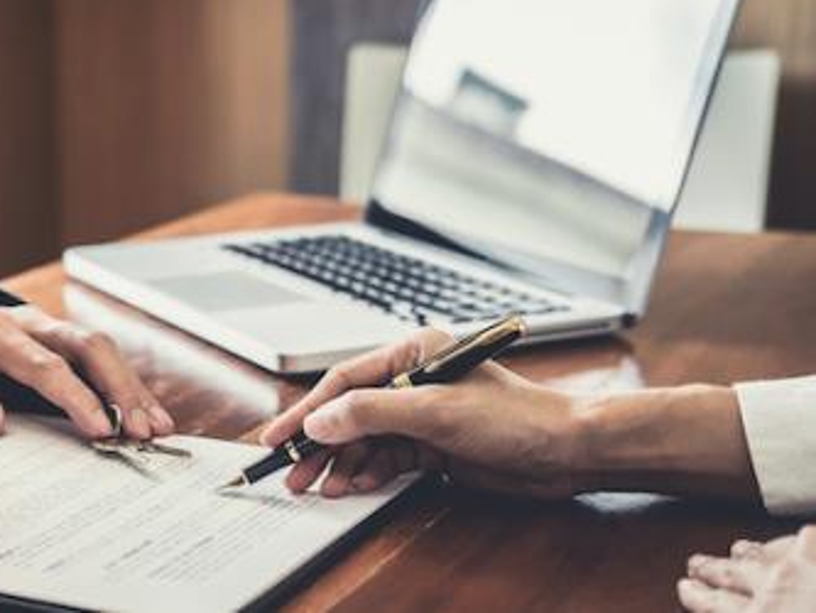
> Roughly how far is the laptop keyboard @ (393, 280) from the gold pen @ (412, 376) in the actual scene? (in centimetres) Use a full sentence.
A string stretched from the laptop keyboard @ (393, 280) to the gold pen @ (412, 376) would measure 34.3 centimetres.
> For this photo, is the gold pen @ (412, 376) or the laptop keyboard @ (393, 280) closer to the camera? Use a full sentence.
Between the gold pen @ (412, 376) and the laptop keyboard @ (393, 280), the one that comes first in depth is the gold pen.
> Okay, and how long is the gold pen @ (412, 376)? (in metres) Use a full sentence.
The real-world length of the gold pen @ (412, 376) comes to approximately 0.139 metres.
